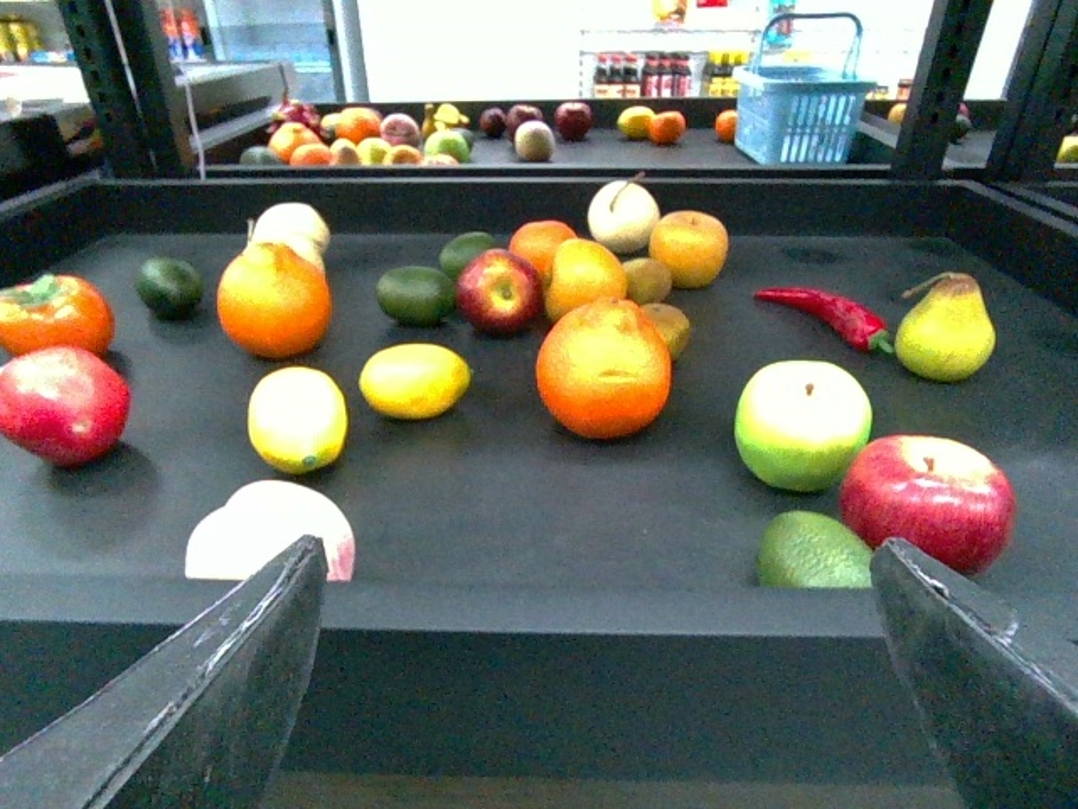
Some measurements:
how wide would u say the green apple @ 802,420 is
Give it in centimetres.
8.3 centimetres
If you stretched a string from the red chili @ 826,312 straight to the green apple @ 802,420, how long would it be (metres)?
0.304 metres
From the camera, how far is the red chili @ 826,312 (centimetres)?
66.5 centimetres
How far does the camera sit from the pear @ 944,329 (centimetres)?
55.0 centimetres
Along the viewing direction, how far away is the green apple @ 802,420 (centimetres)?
40.8 centimetres
